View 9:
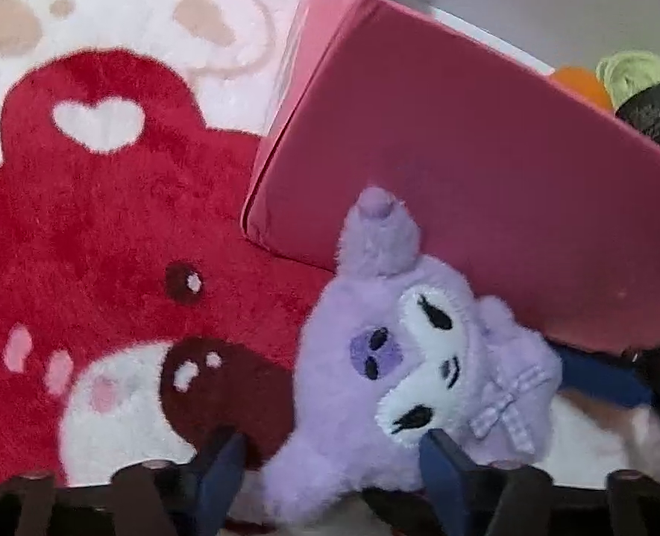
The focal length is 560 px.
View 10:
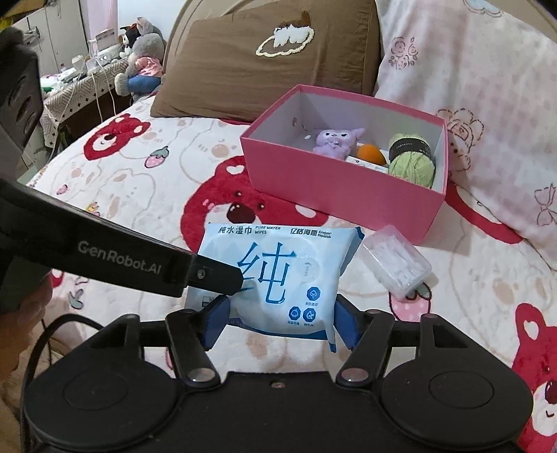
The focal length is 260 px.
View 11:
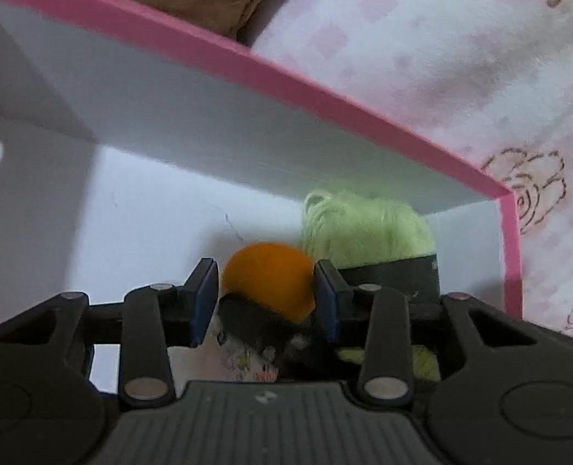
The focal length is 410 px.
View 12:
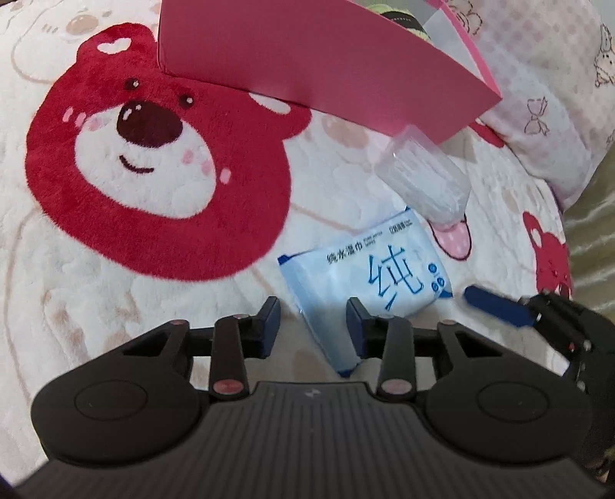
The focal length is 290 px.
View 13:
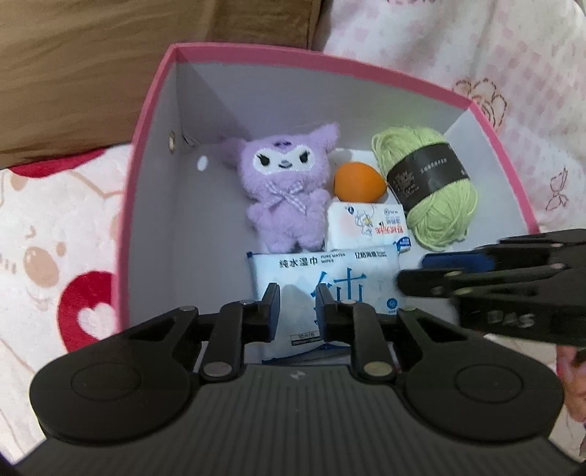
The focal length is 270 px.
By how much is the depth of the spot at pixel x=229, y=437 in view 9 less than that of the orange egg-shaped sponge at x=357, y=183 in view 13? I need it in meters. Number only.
0.101
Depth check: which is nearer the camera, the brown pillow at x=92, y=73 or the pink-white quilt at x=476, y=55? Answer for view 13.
brown pillow
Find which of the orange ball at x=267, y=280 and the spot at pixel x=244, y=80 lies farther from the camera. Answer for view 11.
orange ball at x=267, y=280
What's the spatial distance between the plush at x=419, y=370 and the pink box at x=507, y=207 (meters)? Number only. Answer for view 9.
0.053
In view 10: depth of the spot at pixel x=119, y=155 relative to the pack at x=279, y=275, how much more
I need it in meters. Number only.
0.424
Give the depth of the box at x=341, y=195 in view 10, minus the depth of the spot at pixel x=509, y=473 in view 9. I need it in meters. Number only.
0.246
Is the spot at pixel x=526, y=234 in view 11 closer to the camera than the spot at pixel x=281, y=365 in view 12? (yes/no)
no
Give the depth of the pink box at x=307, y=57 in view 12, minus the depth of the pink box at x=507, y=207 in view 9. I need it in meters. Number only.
0.028
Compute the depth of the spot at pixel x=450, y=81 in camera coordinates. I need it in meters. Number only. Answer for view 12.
0.188
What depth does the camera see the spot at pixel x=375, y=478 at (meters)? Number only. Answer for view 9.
0.150
